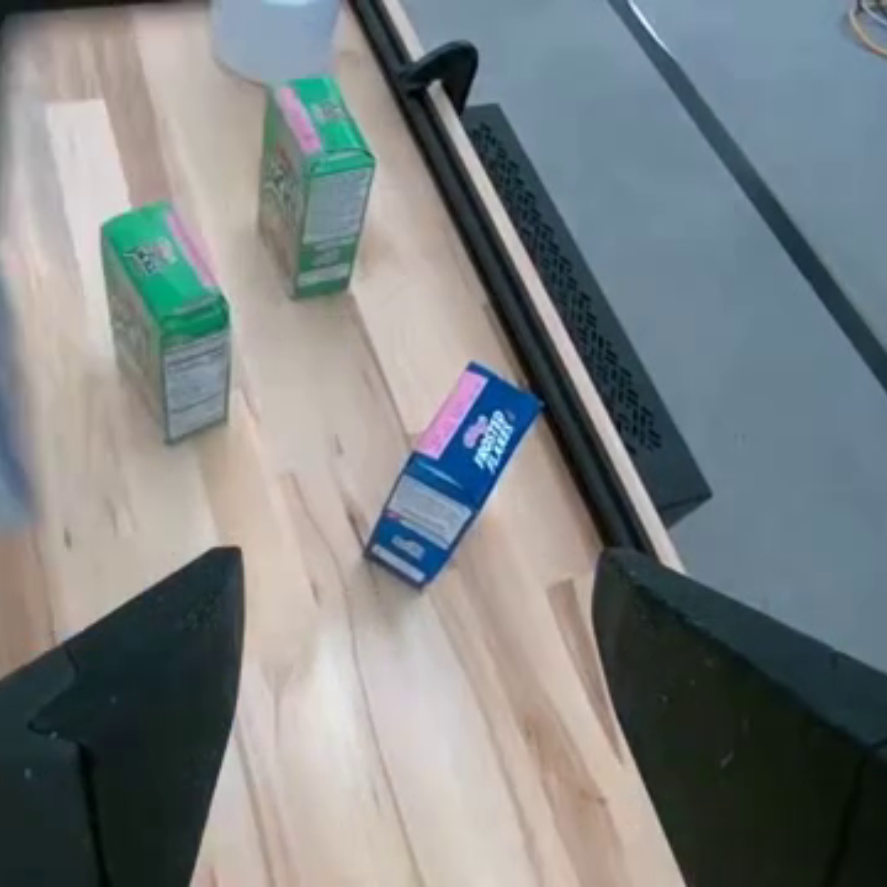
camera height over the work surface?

~44.3 cm

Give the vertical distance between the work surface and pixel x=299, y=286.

~1.6 cm

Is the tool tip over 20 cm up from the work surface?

yes

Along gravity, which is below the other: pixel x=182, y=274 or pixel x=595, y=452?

pixel x=595, y=452

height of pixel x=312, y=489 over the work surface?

~0.0 cm

